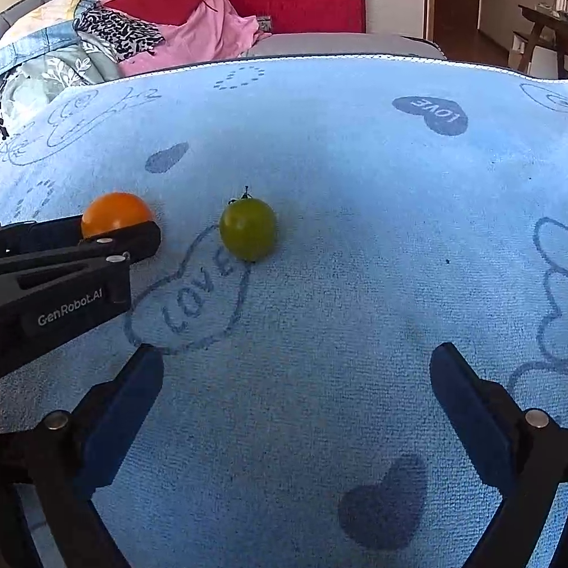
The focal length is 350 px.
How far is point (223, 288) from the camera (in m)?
0.16
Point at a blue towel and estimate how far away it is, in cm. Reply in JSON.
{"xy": [495, 212], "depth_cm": 17.6}
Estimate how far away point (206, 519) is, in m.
0.10
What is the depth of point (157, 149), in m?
0.25
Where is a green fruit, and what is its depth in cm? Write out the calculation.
Location: (248, 220)
Edge pixels: (227, 206), (271, 251)
Size in the image = √((271 - 227)² + (251 - 206)²) = 63 px
Actual size ≈ 3.0 cm
Depth = focal length × actual size / size in the image = 350 × 3.0 / 63 = 16.7 cm
